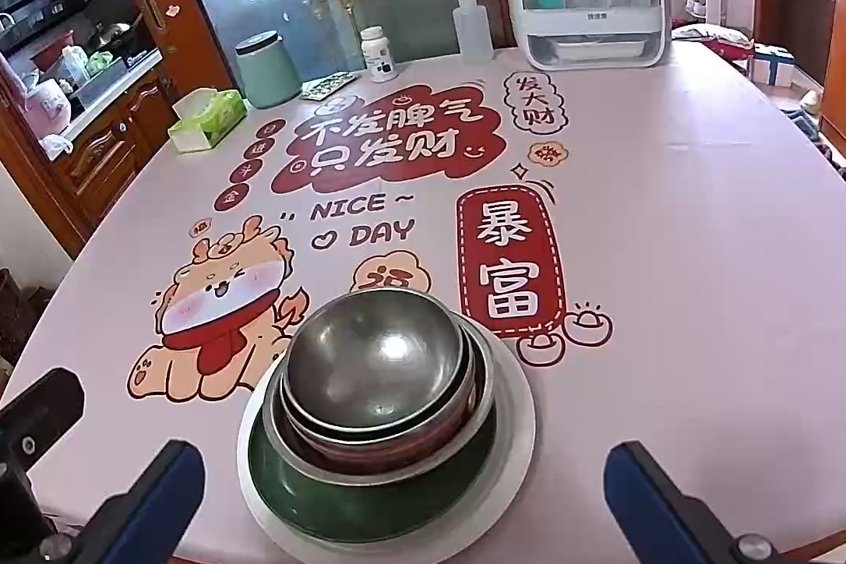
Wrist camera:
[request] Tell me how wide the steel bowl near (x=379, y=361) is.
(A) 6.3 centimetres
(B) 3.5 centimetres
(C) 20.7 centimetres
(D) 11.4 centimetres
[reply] D
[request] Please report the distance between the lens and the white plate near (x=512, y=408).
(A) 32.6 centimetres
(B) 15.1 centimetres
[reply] A
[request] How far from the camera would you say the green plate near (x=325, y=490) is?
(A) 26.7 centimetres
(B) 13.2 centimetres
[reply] A
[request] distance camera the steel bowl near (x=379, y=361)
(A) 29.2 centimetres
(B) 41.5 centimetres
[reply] A
